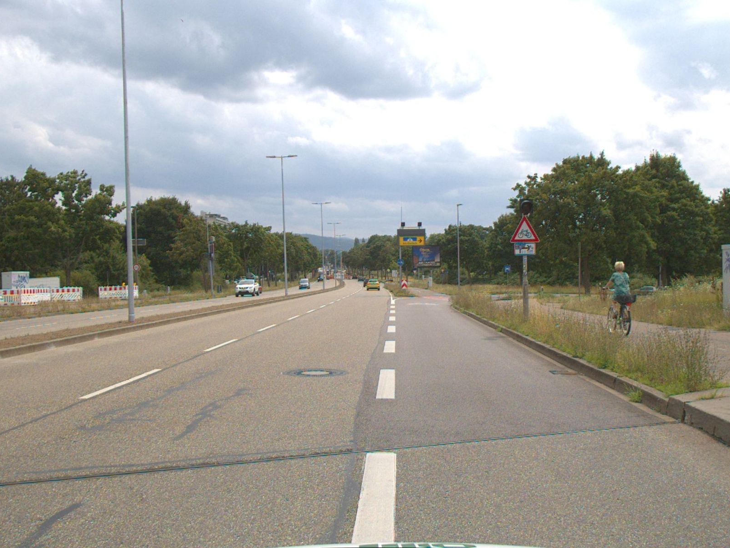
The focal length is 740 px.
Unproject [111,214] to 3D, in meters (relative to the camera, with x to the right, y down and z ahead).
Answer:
(-24.14, -5.41, 70.58)

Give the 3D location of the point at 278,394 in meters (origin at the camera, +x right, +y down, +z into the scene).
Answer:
(-1.14, 1.51, 9.74)

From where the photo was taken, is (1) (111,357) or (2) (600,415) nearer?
(2) (600,415)

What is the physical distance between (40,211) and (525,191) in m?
43.9

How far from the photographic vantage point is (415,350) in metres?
15.7

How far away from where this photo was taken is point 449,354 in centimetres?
1507

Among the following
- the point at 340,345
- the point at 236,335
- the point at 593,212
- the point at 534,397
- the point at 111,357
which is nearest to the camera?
the point at 534,397

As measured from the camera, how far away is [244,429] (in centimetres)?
754

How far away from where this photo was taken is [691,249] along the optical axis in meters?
69.3

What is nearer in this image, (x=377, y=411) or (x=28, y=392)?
(x=377, y=411)

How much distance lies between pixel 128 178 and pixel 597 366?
53.3 feet

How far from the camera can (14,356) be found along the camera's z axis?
14.3 meters

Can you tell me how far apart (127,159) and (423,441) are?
60.1ft

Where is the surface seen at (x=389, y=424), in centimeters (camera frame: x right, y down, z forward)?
(26, 152, 777)

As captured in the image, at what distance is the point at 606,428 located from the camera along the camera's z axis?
7.58 m

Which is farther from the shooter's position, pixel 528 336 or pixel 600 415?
pixel 528 336

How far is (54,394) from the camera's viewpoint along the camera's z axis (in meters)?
9.84

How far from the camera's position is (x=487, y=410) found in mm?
8531

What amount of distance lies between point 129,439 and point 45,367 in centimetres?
678

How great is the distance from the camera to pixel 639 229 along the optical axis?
211 feet

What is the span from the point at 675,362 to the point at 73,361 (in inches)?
414

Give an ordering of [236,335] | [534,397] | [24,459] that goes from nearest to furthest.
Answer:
[24,459] → [534,397] → [236,335]

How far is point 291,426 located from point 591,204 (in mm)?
61667
